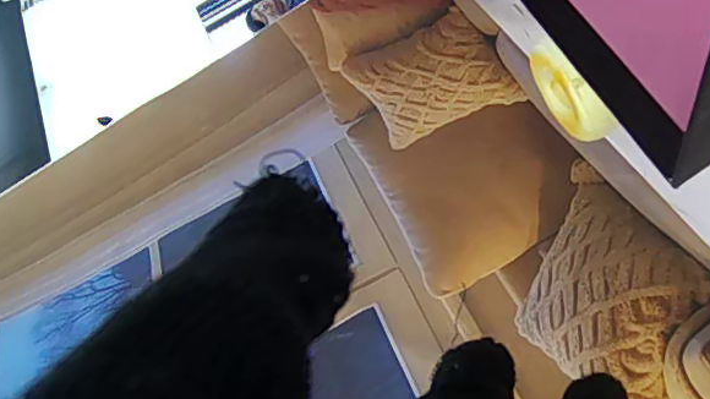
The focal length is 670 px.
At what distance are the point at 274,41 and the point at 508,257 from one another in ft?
1.737

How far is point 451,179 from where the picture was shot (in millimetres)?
761

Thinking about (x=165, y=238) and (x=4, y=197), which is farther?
(x=4, y=197)

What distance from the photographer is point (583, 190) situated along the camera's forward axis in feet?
2.182

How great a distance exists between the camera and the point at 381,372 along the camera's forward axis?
25.44 inches

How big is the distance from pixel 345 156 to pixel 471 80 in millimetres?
186

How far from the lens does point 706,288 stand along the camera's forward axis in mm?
536

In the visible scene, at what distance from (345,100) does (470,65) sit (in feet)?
0.573

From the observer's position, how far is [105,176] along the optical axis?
1.032 m

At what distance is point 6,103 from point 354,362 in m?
4.413

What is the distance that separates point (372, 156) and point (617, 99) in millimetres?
610

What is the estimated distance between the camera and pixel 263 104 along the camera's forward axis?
1.004 m

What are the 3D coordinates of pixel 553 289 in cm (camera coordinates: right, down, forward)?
(18.6, 8.4, 60.4)

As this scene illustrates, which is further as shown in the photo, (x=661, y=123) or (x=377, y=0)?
(x=377, y=0)

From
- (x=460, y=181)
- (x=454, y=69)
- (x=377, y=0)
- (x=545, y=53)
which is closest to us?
(x=545, y=53)

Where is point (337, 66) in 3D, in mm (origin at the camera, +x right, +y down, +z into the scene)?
(-18, -186, 986)

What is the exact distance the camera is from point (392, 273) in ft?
2.333

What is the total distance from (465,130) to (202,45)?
382.3cm

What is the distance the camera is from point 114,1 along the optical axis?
4.483 metres

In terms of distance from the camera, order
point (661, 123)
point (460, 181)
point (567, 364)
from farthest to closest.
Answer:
point (460, 181) → point (567, 364) → point (661, 123)

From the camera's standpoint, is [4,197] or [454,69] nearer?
[454,69]

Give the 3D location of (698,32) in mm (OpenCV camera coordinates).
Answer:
(129, -64, 235)

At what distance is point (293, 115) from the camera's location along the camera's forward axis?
0.967 m
